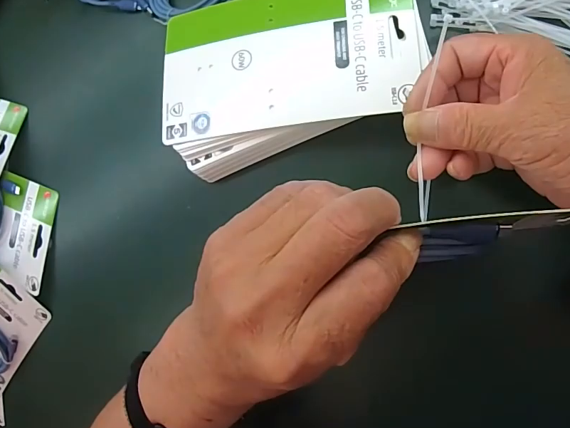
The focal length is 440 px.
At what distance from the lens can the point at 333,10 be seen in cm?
26.6

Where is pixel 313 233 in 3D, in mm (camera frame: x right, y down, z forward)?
(10, 7, 157)

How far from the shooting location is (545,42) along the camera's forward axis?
0.588ft

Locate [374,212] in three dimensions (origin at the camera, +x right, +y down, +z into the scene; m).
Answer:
(0.034, -0.001, 0.162)

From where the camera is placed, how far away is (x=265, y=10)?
28.0 centimetres

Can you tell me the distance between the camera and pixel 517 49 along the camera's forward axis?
186 mm

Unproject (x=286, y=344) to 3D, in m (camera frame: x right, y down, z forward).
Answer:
(-0.001, 0.046, 0.152)

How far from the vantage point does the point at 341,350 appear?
15.5 centimetres

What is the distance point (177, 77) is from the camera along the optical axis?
299 millimetres

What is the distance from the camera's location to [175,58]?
0.30 m

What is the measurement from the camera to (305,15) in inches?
10.66

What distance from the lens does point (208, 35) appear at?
0.29 meters
